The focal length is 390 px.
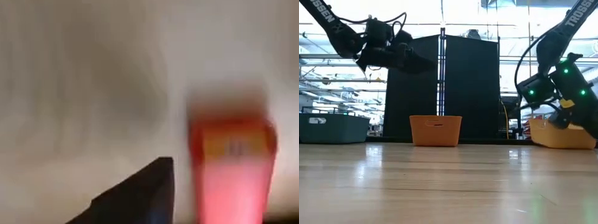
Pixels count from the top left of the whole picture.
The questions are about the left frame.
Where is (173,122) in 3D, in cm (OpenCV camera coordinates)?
(0.7, 0.3, 11.2)

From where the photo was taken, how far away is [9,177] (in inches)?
5.33

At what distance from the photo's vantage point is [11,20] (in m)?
0.086

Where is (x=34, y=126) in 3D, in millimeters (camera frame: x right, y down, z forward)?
(-32, 4, 114)

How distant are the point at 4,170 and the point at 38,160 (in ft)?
0.043

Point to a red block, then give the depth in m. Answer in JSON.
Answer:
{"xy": [230, 185], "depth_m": 0.110}

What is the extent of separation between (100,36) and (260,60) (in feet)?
0.128

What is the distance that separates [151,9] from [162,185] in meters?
0.040

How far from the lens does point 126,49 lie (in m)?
0.091

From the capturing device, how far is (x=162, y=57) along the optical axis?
0.093m

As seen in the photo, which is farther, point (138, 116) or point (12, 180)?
point (12, 180)

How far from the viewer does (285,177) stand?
136mm

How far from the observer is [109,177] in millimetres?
136

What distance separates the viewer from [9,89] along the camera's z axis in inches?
4.03

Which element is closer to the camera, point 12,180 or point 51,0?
point 51,0

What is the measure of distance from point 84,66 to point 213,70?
31 millimetres

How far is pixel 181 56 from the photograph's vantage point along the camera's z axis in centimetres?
9.2

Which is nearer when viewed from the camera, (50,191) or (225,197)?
(225,197)
